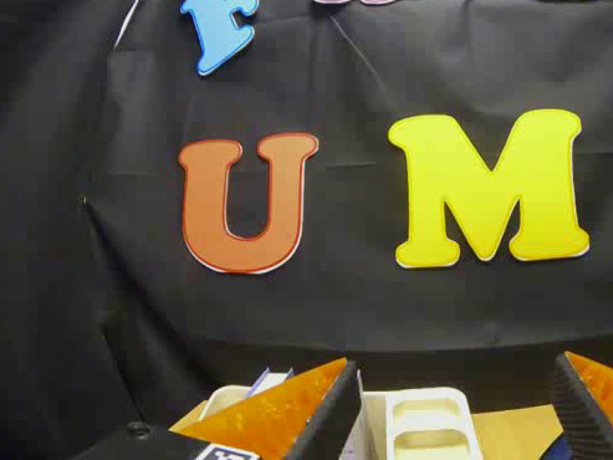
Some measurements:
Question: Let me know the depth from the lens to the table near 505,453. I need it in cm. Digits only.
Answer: 46.6

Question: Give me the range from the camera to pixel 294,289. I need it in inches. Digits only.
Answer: 27.8

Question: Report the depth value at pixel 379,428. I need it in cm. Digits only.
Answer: 44.1

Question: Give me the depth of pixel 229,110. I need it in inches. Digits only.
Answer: 30.0

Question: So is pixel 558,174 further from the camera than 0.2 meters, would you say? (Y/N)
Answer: Y

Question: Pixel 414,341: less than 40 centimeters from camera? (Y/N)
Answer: N

